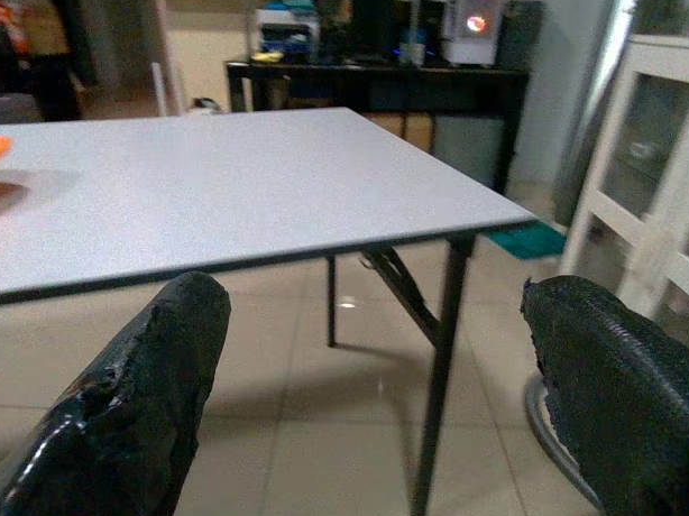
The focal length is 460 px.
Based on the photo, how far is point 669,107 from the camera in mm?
913

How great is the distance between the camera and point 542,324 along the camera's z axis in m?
0.093

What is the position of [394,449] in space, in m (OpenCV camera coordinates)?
(0.106, 0.407, 0.966)

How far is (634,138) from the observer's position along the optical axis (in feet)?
3.306

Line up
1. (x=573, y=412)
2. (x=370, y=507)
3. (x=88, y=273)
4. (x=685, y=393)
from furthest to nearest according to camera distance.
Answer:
1. (x=370, y=507)
2. (x=88, y=273)
3. (x=573, y=412)
4. (x=685, y=393)

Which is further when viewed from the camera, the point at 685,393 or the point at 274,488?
the point at 274,488

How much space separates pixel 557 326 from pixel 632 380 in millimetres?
20

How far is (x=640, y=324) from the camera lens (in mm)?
73

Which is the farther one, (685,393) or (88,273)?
(88,273)

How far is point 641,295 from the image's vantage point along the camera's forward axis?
93.0 centimetres

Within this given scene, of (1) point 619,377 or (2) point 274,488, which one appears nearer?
(1) point 619,377

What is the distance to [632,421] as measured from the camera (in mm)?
67

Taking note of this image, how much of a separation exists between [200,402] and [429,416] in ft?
2.316

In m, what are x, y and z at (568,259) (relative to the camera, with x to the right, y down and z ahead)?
(0.606, 0.005, 1.227)

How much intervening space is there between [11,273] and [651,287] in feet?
3.398

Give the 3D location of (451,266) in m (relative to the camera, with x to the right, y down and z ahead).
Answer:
(0.141, 0.011, 0.600)

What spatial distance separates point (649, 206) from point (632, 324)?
1.086 m

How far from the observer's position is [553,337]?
8.8 centimetres

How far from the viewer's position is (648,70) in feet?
3.090

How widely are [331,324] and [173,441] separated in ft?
3.756

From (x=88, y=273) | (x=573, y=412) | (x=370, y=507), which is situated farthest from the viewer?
(x=370, y=507)

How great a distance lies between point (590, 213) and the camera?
113.0cm

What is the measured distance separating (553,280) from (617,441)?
0.032 meters
